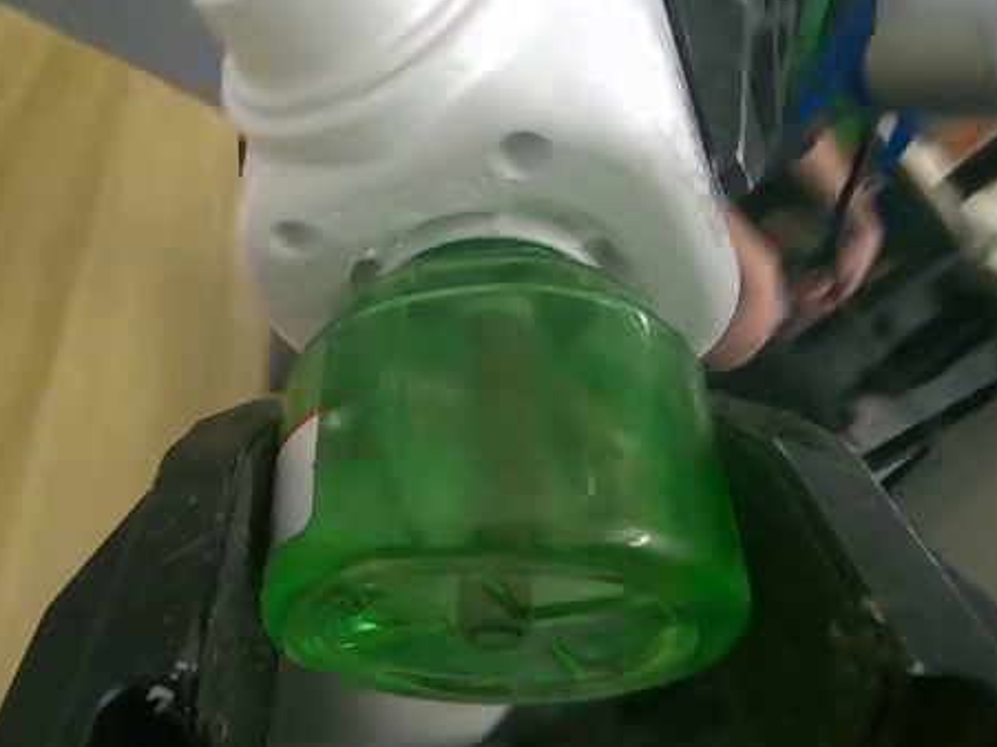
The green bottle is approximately 1.5 inches in width.
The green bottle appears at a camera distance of 2.6 inches.
